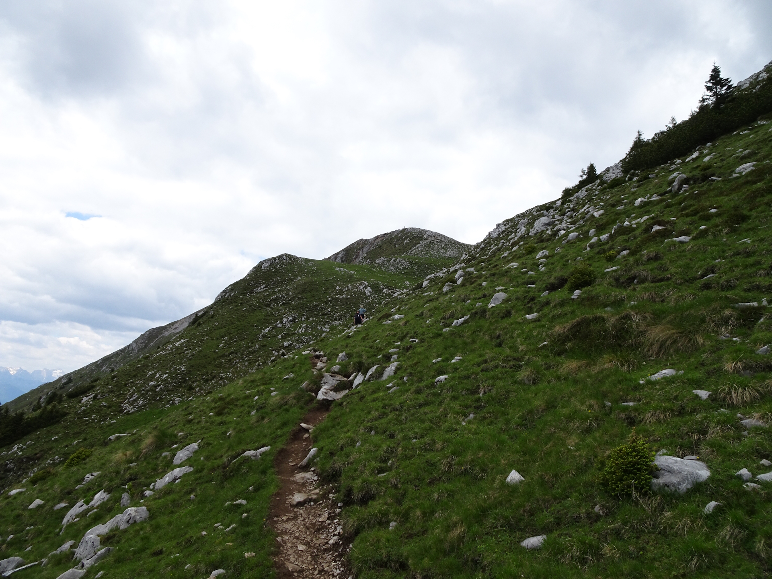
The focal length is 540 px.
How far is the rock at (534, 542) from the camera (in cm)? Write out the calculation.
Edge pixels: (520, 543), (546, 538)
Real span: about 19.9 cm
Span in the image = sqrt((546 - 520)^2 + (543 - 538)^2) = 26 px
Depth = focal length * real span / span in the image = 540 * 19.9 / 26 = 413.3 cm
